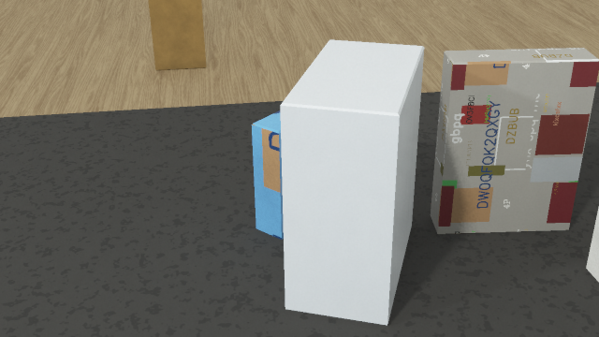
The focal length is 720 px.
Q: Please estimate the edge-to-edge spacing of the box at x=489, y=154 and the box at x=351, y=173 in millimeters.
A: 11
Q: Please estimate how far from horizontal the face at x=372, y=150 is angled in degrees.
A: 90
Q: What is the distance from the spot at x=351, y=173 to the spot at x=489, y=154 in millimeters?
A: 101
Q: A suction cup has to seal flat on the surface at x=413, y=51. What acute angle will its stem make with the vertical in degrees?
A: 0
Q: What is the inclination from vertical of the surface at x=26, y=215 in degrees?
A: 90
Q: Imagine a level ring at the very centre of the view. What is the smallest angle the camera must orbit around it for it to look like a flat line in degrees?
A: 27
